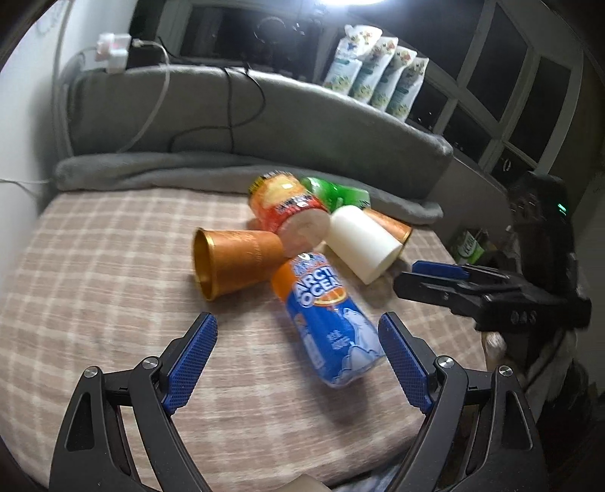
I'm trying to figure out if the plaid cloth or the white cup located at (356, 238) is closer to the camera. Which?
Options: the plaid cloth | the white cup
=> the plaid cloth
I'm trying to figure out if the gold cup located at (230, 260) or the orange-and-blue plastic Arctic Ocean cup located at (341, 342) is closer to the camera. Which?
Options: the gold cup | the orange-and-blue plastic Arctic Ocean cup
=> the orange-and-blue plastic Arctic Ocean cup
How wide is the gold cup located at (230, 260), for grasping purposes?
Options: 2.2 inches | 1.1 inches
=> 2.2 inches
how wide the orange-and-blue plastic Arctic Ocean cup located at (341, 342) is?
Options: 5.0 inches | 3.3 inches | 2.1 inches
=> 2.1 inches
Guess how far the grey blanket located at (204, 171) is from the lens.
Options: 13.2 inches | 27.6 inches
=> 13.2 inches
